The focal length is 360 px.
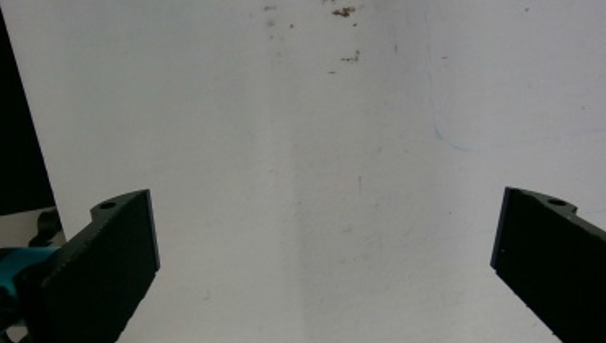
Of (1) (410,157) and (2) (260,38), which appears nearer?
(2) (260,38)

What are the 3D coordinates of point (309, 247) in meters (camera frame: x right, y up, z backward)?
(0.005, -0.063, -0.295)

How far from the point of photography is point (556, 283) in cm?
8.0

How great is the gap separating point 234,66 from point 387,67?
4.58 inches

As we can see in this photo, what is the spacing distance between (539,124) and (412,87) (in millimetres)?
114

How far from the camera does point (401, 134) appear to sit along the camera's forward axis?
287mm

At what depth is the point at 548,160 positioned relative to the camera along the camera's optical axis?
1.006ft

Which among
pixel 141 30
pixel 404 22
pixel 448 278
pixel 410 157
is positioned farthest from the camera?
pixel 448 278

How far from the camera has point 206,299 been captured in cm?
29.3

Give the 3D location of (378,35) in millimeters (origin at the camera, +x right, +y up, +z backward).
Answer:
(56, 102, -271)

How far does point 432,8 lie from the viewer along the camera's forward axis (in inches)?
10.72

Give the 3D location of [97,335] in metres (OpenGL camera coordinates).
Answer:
(-0.041, -0.033, -0.068)

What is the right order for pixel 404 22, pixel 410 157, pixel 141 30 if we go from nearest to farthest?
1. pixel 141 30
2. pixel 404 22
3. pixel 410 157

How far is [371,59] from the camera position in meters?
0.274

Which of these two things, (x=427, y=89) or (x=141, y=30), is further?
(x=427, y=89)

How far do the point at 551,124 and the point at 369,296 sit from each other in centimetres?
20.7

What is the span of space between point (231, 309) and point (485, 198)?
0.236 meters

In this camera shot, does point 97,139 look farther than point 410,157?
No

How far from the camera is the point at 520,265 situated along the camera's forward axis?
0.091m

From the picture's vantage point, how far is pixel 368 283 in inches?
12.11

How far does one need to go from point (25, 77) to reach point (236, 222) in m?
0.187

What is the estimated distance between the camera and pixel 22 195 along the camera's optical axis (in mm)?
375

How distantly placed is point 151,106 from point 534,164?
1.030 ft
